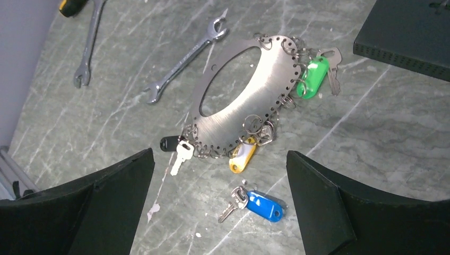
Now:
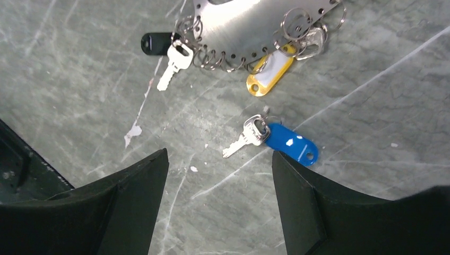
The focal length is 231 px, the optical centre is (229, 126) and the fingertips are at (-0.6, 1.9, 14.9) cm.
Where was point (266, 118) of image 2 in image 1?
[245, 188]
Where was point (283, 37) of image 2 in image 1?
[247, 133]
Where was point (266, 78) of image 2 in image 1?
[241, 160]
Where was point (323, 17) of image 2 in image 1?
[270, 118]
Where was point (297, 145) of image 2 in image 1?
[268, 206]
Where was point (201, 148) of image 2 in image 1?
[203, 216]
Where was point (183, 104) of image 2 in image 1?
[188, 184]
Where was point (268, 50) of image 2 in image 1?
[239, 142]
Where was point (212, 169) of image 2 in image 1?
[212, 233]
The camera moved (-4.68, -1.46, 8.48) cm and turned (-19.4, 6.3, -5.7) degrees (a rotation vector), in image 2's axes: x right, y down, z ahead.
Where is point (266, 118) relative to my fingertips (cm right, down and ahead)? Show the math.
Same point in image 1: (245, 188)
Lens distortion: small
Without the rotation = (245, 188) rotated by (19.4, -6.3, 5.7) degrees = (217, 108)
Shift in x = 217 - 266 = -49 px
Pixels from centre = 217 - 229 = -12 px
Depth = (focal length * move right - pixels from centre * move ahead) / shift = (231 * (-4.68) - (-12) * 8.48) / (-49) = (-1081.08 - (-101.76)) / (-49) = -979.32 / (-49) = 20.0 cm
Right of the camera = (x - centre x) * depth / focal length = (266 - 229) * 20.0 / 231 = 3.2 cm
Down from the camera = (y - centre y) * depth / focal length = (118 - 126) * 20.0 / 231 = -0.7 cm
Offset = (right, down, depth) - fingertips = (3.2, -0.7, 20.0) - (-0.6, 1.9, 14.9) = (3.8, -2.6, 5.1) cm
Between the fingers? no
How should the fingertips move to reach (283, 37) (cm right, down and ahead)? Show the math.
Same point in image 1: (247, 133)
Lens distortion: small
Without the rotation = (247, 133) rotated by (19.4, -6.3, 5.7) degrees = (225, 53)
Shift in x = 225 - 283 = -58 px
Pixels from centre = 225 - 229 = -4 px
Depth = (focal length * move right - pixels from centre * move ahead) / shift = (231 * (-4.68) - (-4) * 8.48) / (-58) = (-1081.08 - (-33.92)) / (-58) = -1047.16 / (-58) = 18.1 cm
Right of the camera = (x - centre x) * depth / focal length = (283 - 229) * 18.1 / 231 = 4.2 cm
Down from the camera = (y - centre y) * depth / focal length = (37 - 126) * 18.1 / 231 = -7.0 cm
Offset = (right, down, depth) - fingertips = (4.2, -7.0, 18.1) - (-0.6, 1.9, 14.9) = (4.8, -8.9, 3.2) cm
Between the fingers? no
